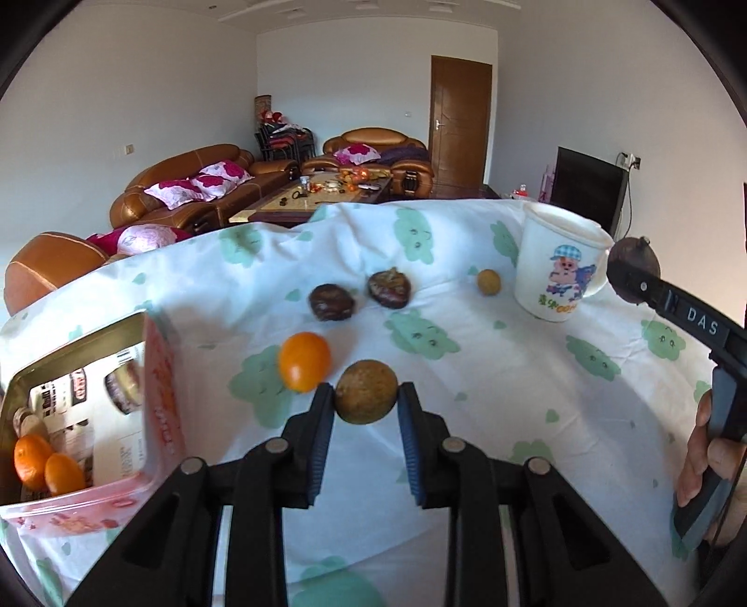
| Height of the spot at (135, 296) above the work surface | 1.7 inches |
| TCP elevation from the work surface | 2.0 inches |
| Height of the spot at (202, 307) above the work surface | 0.8 inches |
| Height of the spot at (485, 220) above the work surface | 2.0 inches |
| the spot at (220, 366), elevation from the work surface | 0.0 inches |
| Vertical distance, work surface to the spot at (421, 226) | 2.0 inches |
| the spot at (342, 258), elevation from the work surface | 1.3 inches |
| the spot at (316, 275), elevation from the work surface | 1.1 inches |
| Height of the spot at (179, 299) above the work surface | 1.3 inches |
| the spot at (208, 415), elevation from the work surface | 0.0 inches |
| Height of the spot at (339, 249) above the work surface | 1.6 inches |
